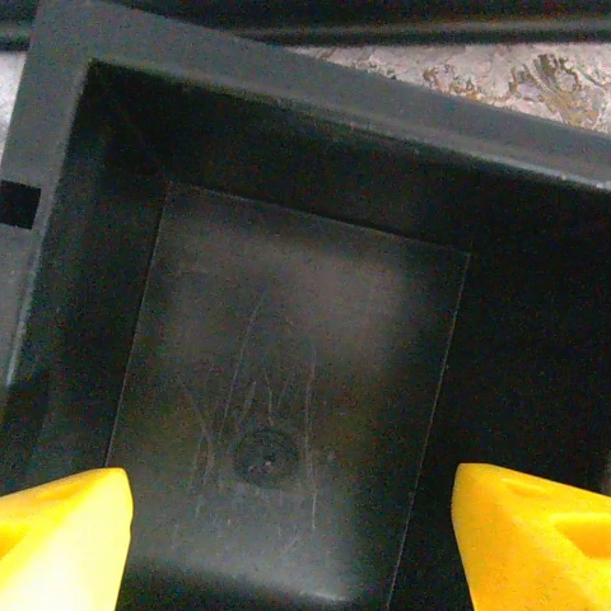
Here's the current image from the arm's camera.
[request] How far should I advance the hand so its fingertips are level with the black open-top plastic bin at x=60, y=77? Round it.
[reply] 2cm ahead.
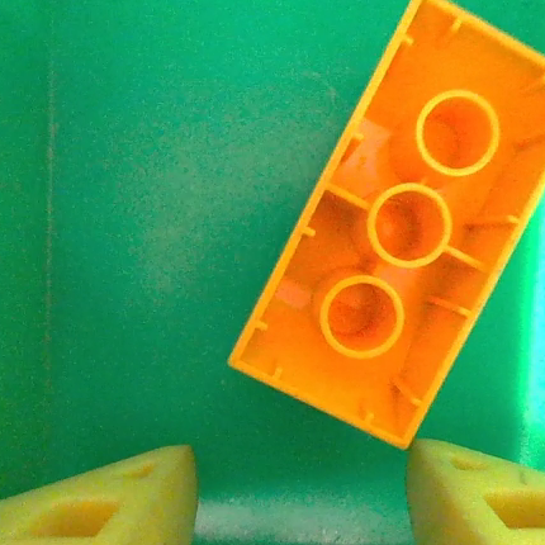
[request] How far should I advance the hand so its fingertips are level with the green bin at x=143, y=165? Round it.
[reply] 3cm ahead.
